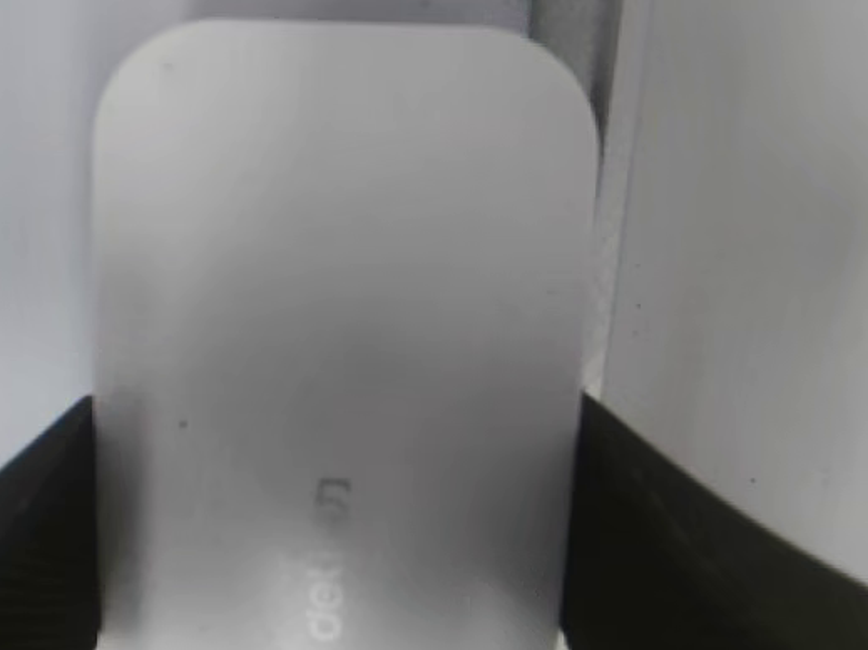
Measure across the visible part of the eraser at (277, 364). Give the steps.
True span ≈ 5.9 cm
Opposite edges: (95, 361), (578, 370)
Apparent span = √((578 - 95)² + (370 - 361)²) = 483 px
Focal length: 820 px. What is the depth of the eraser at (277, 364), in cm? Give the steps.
Depth = focal length × true span / apparent span = 820 × 5.9 / 483 = 10.0 cm
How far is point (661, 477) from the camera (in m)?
0.093
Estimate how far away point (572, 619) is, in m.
0.106
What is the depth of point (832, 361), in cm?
15.0
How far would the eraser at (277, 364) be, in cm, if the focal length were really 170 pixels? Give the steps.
Depth = focal length × true span / apparent span = 170 × 5.9 / 483 = 2.1 cm
